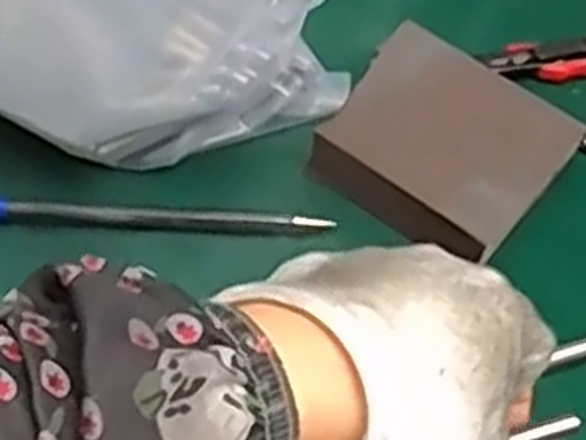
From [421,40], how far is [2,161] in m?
0.171

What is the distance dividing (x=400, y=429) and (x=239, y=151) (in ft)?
0.605

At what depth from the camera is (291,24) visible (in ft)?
1.233

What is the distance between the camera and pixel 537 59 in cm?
43.3

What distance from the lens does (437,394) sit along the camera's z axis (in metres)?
0.258

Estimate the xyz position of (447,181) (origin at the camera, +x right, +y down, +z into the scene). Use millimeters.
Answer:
(55, -13, 375)

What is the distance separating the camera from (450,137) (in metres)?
0.388

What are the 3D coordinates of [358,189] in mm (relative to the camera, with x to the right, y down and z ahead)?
(24, -11, 384)

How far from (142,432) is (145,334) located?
23mm

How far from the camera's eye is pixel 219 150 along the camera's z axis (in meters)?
0.409

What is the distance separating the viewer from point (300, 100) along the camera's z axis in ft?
1.350

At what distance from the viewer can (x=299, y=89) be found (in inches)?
16.03

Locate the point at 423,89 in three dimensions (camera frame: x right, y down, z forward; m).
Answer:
(0.049, -0.049, 0.400)

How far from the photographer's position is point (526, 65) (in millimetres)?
434

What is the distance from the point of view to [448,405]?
0.261 metres
